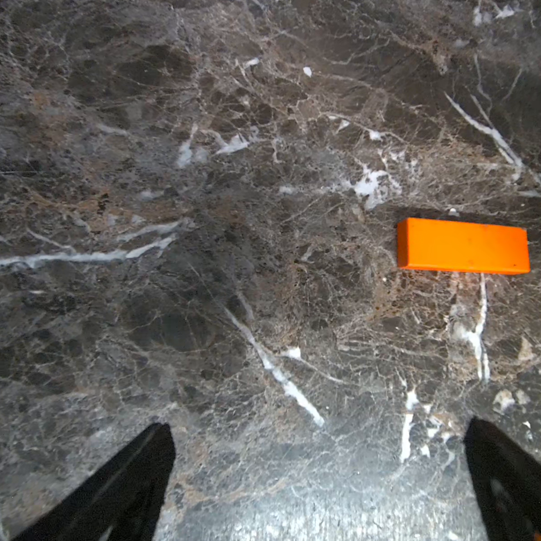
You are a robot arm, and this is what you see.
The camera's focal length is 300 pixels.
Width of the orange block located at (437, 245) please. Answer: 3.0 cm
